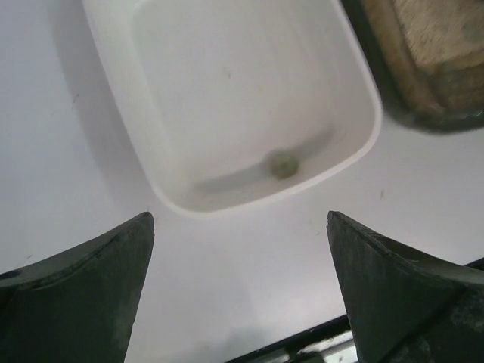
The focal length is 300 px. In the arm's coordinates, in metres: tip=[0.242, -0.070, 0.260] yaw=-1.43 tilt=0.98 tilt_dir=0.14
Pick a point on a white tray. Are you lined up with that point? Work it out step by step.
White tray: pixel (222, 83)
Going straight down, the gripper lands at: (242, 215)
Gap right in the picture ≈ -0.027 m
Gap up in the picture ≈ 0.182 m
Picture right, in the arm's axes = (cos(yaw), sin(yaw)) = (cos(-1.43), sin(-1.43)) = (0.140, -0.990)
Picture up, in the arm's axes = (-sin(yaw), cos(yaw)) = (0.990, 0.140)
Move = gap right × picture right + gap up × picture up = -0.027 × (0.140, -0.990) + 0.182 × (0.990, 0.140) = (0.176, 0.052) m
Target = tip + move = (0.242, -0.070) + (0.176, 0.052) = (0.418, -0.018) m
Length of the move = √(0.176² + 0.052²) = 0.184 m
Lined up (within 0.02 m)? 0.184 ≥ 0.02, so no
